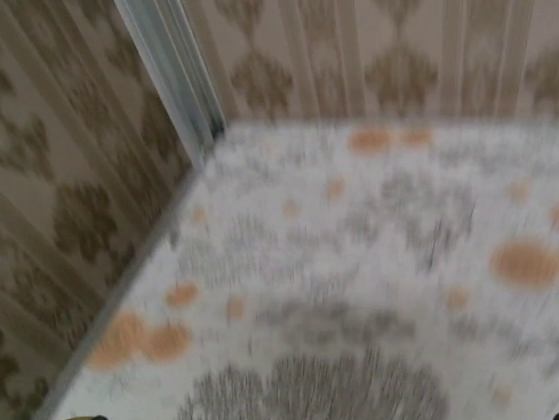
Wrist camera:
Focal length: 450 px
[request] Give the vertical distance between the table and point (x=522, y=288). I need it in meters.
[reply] 0.000 m
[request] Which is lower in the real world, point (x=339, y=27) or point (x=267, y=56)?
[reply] point (x=267, y=56)
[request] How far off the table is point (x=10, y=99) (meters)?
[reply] 0.120 m
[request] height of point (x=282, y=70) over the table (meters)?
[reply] 0.036 m
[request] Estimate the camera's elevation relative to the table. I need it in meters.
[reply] 0.241 m
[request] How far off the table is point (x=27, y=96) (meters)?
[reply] 0.115 m
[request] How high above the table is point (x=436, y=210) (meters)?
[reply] 0.000 m
